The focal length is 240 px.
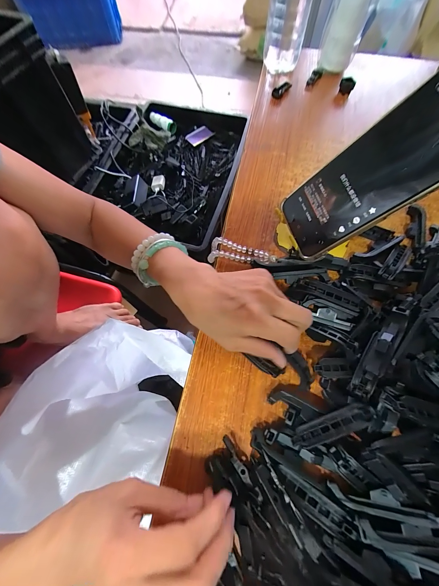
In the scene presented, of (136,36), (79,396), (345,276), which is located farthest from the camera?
(136,36)

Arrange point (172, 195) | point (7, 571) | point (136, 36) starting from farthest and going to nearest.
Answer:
1. point (136, 36)
2. point (172, 195)
3. point (7, 571)

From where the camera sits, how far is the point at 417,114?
0.191 meters

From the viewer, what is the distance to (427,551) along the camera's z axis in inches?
6.53

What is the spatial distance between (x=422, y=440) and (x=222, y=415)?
0.169 metres

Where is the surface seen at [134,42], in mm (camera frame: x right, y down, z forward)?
(-640, -1885, 1787)

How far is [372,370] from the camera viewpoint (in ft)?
0.698

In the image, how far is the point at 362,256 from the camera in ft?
0.945

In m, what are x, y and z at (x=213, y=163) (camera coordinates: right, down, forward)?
(-0.021, -0.453, 0.831)

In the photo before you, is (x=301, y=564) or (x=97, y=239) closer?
(x=301, y=564)

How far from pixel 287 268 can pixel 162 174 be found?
28.06 inches

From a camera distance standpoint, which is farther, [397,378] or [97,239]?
[97,239]

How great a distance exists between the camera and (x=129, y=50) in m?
1.833

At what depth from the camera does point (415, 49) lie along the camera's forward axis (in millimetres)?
591

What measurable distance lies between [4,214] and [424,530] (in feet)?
1.288

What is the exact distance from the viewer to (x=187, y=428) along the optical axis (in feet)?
0.757

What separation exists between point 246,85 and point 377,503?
5.902ft

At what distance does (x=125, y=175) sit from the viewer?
30.52 inches

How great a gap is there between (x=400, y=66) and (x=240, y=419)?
2.402 ft

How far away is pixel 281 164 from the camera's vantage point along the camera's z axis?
1.217 feet

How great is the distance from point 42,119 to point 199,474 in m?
0.905

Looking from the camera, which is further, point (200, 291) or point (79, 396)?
point (79, 396)

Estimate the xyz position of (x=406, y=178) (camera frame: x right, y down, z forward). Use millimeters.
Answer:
(156, -96, 198)
